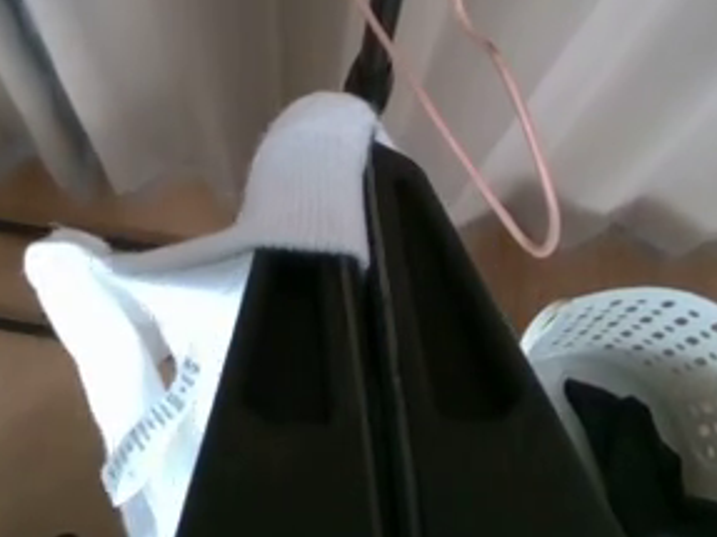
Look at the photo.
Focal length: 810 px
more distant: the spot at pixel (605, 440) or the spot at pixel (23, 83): the spot at pixel (605, 440)
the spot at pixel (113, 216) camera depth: 4.5 feet
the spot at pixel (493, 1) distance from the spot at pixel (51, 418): 3.0 feet
